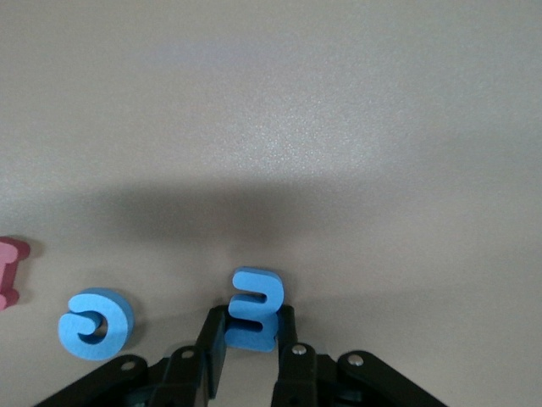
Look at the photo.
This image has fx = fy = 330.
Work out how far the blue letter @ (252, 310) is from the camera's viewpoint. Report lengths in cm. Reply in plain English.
That's 14.6 centimeters.
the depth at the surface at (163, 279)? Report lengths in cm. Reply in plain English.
The surface at (163, 279) sits about 15.3 centimeters away.
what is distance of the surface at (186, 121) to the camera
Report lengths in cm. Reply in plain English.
Roughly 14.7 centimeters.
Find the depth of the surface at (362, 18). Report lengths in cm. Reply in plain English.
Somewhere near 14.5 centimeters.
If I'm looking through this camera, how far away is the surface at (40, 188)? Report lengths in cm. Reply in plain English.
14.7 centimeters, roughly.
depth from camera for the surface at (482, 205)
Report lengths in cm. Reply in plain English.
About 15.4 centimeters from the camera.
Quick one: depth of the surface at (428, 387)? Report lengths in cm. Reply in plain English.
It's about 16.1 centimeters away.
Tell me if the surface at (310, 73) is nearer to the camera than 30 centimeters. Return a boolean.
True
